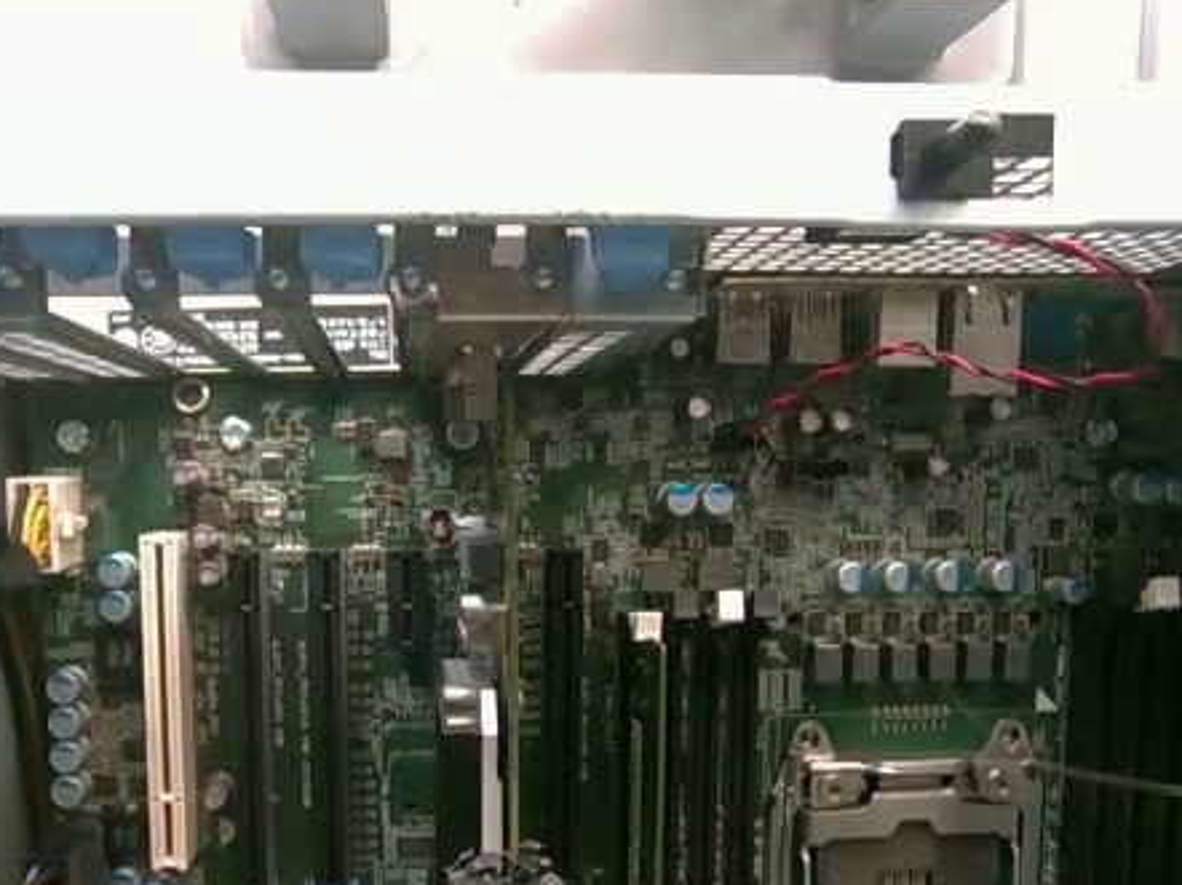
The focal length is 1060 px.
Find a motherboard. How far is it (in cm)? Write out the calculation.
Pixel: (696, 621)
Opposite edges: (47, 636), (1068, 681)
Span in pixels = sqrt((1068 - 47)^2 + (681 - 636)^2) = 1022 px
Actual span: about 27.4 cm
Depth = focal length * actual span / span in pixels = 1060 * 27.4 / 1022 = 28.4 cm
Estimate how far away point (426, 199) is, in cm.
12.1
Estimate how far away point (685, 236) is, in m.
0.161
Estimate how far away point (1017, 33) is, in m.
0.287
